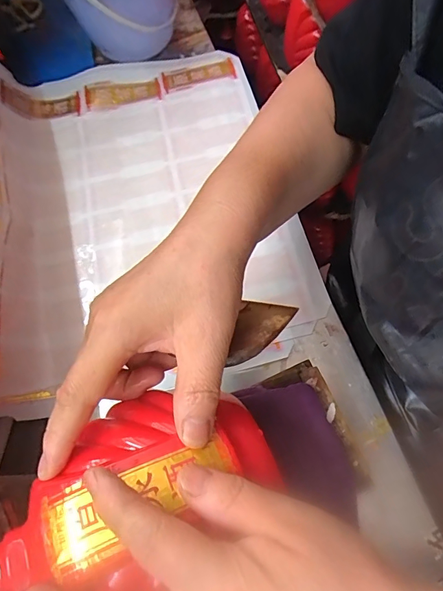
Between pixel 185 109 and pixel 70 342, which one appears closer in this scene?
pixel 70 342

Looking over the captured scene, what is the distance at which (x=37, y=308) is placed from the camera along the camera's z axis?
40.4 cm

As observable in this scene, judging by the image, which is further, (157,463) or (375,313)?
(375,313)

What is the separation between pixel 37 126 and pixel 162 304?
1.370 ft

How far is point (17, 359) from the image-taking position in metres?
0.375

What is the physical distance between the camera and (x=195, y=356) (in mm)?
202

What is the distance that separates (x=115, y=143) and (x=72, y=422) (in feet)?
1.299

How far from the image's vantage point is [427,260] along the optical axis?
0.224 metres

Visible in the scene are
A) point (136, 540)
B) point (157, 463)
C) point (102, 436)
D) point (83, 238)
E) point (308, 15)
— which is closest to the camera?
point (136, 540)

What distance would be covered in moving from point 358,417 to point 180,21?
585 mm

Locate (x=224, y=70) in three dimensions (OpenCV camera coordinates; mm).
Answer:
(8, -289, 548)

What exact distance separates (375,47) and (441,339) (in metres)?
0.192

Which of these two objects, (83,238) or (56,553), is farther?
(83,238)

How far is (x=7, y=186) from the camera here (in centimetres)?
44.1

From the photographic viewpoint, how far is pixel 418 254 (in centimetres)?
22.9

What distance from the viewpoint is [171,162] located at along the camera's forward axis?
1.578ft

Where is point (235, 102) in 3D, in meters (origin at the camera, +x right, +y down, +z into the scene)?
(0.021, -0.235, 0.514)

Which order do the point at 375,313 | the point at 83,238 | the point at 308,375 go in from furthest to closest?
1. the point at 83,238
2. the point at 308,375
3. the point at 375,313

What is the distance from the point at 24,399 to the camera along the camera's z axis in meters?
0.363

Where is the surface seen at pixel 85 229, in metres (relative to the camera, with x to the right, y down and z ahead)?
(-0.143, -0.067, 0.452)

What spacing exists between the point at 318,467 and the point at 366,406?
0.275ft

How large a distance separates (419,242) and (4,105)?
48.0 cm

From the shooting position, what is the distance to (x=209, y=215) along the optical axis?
227mm
